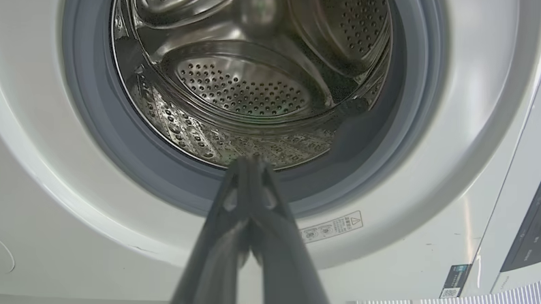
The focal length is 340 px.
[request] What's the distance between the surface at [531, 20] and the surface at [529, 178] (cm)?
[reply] 16 cm
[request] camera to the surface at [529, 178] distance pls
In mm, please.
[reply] 345 mm
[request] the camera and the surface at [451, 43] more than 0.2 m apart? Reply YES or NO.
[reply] YES
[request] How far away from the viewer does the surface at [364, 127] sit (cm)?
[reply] 38 cm
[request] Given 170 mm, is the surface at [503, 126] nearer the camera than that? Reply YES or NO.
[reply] NO
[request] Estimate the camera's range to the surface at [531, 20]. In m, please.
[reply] 0.26 m
